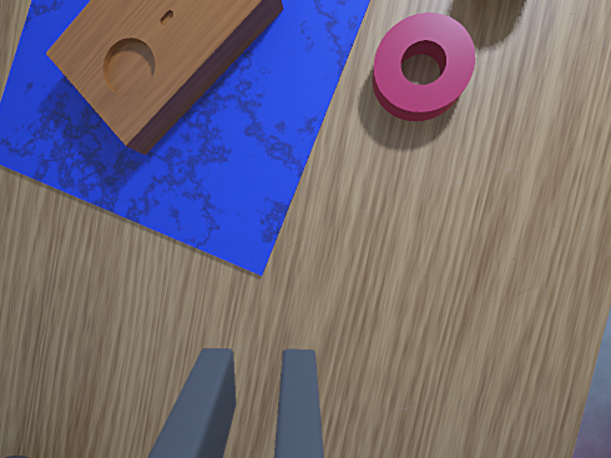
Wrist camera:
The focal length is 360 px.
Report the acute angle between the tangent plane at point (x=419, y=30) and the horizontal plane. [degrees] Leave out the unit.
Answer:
0
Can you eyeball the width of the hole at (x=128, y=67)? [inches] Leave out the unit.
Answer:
1.8
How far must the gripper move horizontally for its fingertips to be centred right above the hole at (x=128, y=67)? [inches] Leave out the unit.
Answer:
9.3
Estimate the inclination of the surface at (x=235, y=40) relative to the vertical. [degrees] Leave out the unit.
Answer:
1
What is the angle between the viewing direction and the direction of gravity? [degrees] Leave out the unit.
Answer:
8
